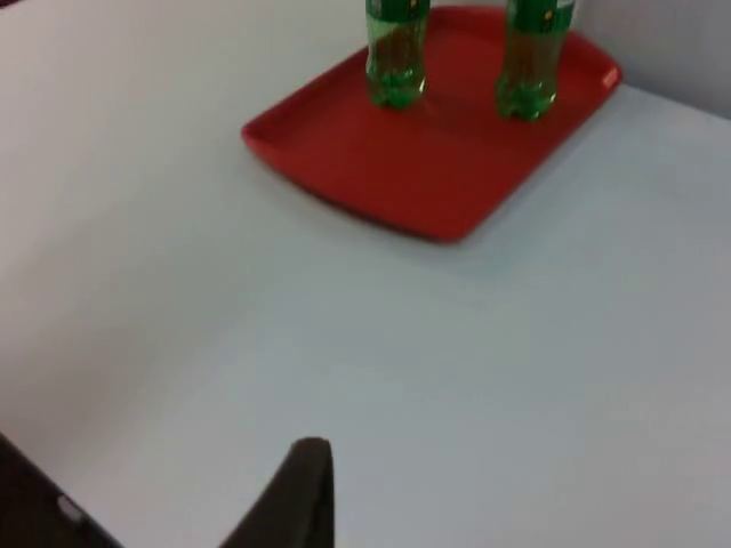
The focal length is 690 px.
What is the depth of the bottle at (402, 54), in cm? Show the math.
Actual size ≈ 5.4 cm
Edge pixels: (369, 54), (423, 54)
Apparent size = 423 − 369 = 54 px
Distance = focal length × actual size / apparent size = 690 × 5.4 / 54 = 69.0 cm
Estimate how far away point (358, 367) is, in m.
0.504
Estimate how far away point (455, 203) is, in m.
0.622
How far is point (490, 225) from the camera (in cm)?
60.7
